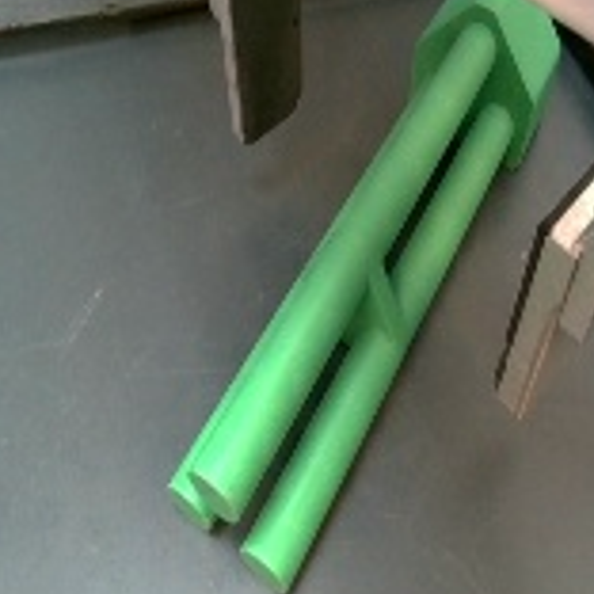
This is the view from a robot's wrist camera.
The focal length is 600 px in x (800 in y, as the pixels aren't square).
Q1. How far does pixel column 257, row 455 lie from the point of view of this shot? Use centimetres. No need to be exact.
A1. around 11 cm

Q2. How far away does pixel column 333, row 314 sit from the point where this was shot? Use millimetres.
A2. around 128 mm

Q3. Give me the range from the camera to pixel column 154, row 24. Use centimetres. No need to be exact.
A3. around 23 cm

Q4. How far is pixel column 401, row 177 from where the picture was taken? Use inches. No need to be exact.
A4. around 6 in

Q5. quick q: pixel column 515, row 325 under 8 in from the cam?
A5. yes

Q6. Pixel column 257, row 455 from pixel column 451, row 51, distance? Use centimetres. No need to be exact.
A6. around 10 cm

